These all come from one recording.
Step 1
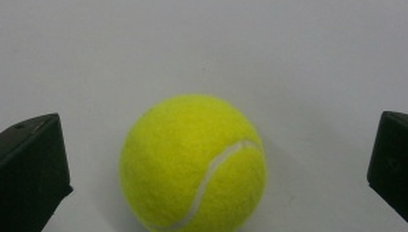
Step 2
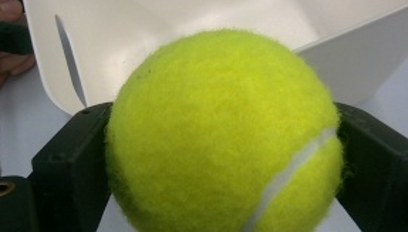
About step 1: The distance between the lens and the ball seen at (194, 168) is 0.11m.
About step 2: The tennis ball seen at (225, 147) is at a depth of 0.07m.
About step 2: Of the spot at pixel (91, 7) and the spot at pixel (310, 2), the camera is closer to the spot at pixel (91, 7).
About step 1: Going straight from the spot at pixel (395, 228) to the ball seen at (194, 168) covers 0.12m.
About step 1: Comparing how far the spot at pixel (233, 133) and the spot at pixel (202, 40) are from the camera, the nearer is the spot at pixel (233, 133).
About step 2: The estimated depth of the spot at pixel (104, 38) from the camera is 0.32m.
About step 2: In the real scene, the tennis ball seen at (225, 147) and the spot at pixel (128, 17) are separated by 0.29m, point to point.
